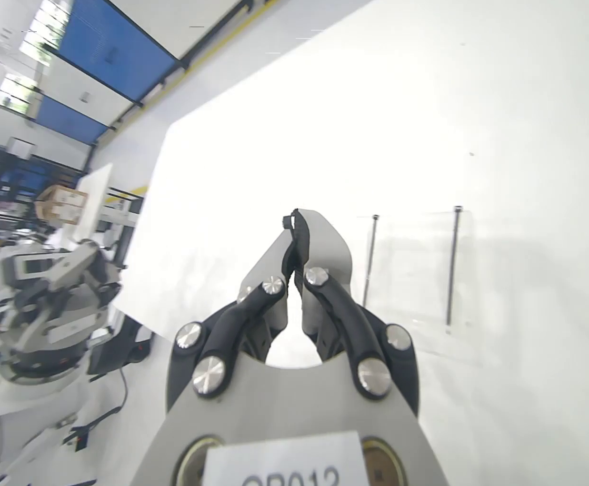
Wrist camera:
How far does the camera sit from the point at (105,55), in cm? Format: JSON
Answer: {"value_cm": 231.0}
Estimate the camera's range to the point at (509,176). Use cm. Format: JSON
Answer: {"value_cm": 17.9}
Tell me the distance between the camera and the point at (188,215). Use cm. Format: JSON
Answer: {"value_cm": 48.7}
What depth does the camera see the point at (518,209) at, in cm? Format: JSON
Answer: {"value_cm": 17.2}
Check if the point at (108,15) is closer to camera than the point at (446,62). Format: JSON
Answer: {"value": false}
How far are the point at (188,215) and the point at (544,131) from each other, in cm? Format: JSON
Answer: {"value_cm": 55.0}
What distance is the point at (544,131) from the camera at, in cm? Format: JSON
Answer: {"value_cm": 17.0}
